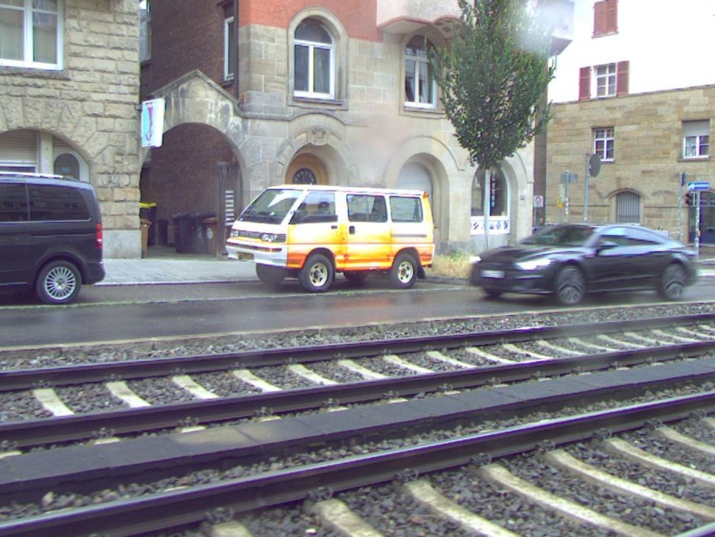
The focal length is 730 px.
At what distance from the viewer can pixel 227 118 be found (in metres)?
17.5

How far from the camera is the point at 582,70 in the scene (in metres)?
41.6

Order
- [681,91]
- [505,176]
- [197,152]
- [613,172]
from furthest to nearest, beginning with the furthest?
[613,172] → [681,91] → [505,176] → [197,152]

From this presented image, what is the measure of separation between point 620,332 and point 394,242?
5126 millimetres

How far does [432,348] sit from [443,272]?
813 cm

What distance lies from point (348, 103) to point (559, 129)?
25838 millimetres

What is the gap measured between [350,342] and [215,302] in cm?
369

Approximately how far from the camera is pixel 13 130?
1459cm

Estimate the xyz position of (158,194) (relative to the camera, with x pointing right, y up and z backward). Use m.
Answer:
(-6.21, 2.21, -22.10)

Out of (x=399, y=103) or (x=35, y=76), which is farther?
(x=399, y=103)

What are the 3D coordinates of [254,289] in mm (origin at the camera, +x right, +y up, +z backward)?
(-1886, -361, -13150)

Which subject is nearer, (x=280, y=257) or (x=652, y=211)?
(x=280, y=257)

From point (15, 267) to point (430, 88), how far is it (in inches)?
590

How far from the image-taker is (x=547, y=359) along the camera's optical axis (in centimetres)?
813

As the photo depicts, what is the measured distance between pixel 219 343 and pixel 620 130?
1439 inches

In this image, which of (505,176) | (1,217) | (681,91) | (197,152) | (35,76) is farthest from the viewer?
(681,91)

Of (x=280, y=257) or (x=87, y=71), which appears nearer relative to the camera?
(x=280, y=257)

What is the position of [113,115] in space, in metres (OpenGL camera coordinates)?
(-5.42, 3.26, -15.57)

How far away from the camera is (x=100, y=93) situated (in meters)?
15.3

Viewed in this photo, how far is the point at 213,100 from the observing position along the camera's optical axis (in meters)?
17.2

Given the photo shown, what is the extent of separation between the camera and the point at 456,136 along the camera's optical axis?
1822 centimetres

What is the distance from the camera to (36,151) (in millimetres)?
14815

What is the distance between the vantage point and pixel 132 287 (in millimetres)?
12441
